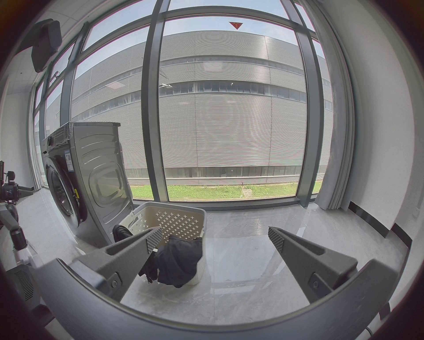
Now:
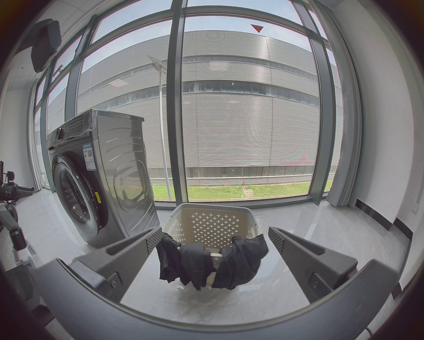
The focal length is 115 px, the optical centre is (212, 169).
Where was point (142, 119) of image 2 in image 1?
[118, 125]
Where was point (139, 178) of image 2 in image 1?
[117, 178]
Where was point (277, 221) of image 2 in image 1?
[255, 224]
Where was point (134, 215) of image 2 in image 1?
[109, 210]
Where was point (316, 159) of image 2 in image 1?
[304, 159]
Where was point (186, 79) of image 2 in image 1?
[163, 82]
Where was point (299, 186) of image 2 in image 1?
[284, 187]
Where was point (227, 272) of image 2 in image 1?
[161, 268]
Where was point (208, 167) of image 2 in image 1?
[185, 167]
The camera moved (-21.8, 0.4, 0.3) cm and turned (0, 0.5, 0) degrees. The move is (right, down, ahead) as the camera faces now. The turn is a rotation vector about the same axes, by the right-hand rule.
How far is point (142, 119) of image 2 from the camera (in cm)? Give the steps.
In image 1: (118, 125)
Lens distortion: too large to triangulate
Depth by eye ≈ 63.3 cm
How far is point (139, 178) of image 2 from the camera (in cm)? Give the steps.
In image 1: (117, 178)
Lens distortion: too large to triangulate
Depth by eye ≈ 62.1 cm
